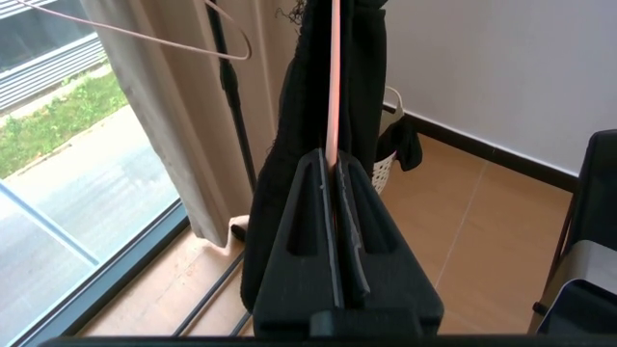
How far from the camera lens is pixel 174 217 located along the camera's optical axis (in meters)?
1.315

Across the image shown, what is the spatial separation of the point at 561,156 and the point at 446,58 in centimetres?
67.6

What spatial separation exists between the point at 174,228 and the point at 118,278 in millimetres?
261

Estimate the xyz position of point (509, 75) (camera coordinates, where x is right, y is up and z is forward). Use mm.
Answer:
(858, 410, 1319)

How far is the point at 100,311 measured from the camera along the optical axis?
3.608 feet

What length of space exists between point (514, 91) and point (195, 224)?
1.431 metres

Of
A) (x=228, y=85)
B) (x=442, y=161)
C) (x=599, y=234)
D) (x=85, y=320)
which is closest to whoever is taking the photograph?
(x=599, y=234)

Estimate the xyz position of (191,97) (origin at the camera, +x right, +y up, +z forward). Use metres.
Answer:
(-0.307, 0.199, 0.832)

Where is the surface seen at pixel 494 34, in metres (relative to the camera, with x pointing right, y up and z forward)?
(0.755, 0.558, 1.257)

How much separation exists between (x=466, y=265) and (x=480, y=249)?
106 millimetres

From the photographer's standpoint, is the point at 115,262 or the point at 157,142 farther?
the point at 115,262

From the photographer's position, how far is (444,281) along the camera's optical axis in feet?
3.931

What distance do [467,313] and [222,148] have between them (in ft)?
3.417

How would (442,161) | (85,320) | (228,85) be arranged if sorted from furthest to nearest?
(442,161) → (85,320) → (228,85)

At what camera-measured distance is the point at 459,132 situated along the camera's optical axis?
161.2cm

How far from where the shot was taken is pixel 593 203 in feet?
1.162

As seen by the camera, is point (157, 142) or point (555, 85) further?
point (555, 85)

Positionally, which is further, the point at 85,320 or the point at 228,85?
the point at 85,320

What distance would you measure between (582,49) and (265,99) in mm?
1152

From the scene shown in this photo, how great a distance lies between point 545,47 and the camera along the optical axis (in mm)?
1183

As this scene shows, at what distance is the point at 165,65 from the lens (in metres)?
0.702

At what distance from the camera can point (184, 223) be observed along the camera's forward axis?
130.7cm

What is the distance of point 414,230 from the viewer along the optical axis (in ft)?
4.411
